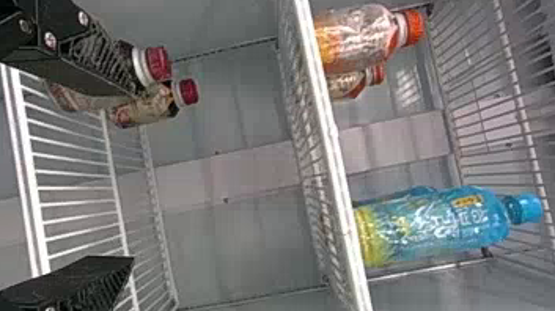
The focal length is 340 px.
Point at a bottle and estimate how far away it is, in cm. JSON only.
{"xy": [452, 220], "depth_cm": 33.8}
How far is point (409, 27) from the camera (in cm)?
36.3
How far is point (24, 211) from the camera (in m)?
0.311
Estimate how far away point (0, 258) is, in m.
0.683
